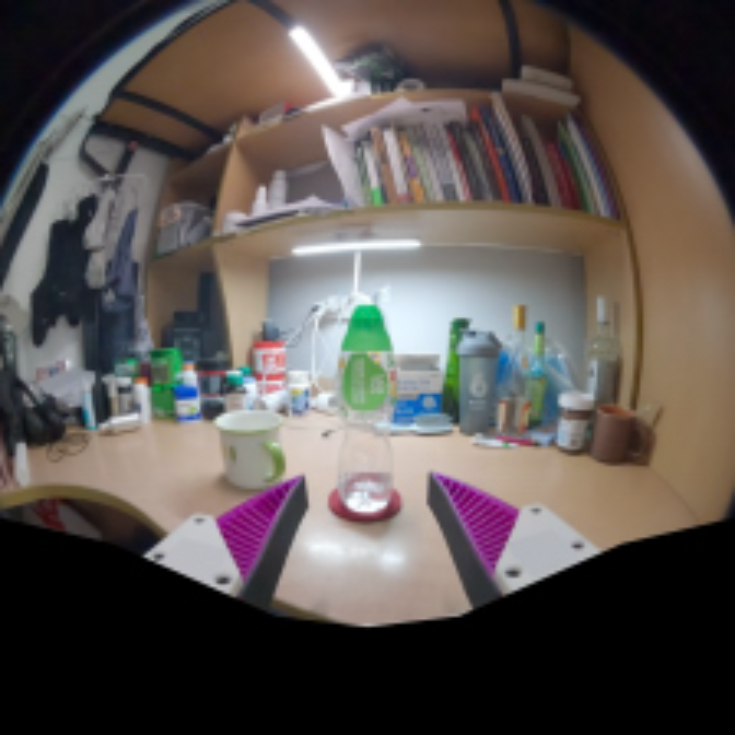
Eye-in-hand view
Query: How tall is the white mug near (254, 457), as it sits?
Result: 0.092 m.
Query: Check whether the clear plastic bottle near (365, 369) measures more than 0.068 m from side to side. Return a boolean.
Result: False
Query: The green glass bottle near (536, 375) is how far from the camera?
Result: 0.547 m.
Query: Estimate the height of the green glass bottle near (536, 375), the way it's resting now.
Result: 0.235 m.
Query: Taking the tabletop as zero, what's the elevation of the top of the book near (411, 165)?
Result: 0.673 m.
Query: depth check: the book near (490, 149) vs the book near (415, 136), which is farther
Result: The book near (415, 136).
